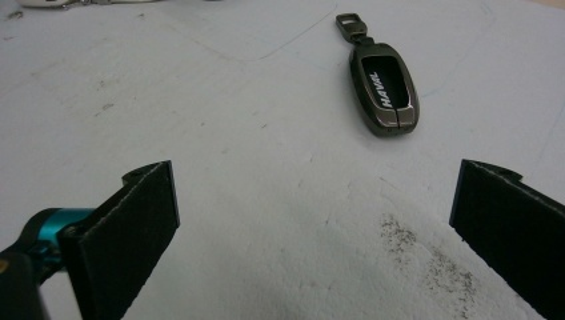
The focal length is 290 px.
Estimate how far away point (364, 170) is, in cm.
17.2
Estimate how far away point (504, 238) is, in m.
0.077
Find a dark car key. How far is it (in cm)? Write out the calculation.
Position in the image: (385, 90)
Endpoints: (353, 79), (405, 65)
Span in the image = sqrt((405 - 353)^2 + (79 - 65)^2) = 54 px
Actual span: about 3.7 cm
Depth = focal length * actual span / span in the image = 290 * 3.7 / 54 = 19.9 cm
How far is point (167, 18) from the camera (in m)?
0.304
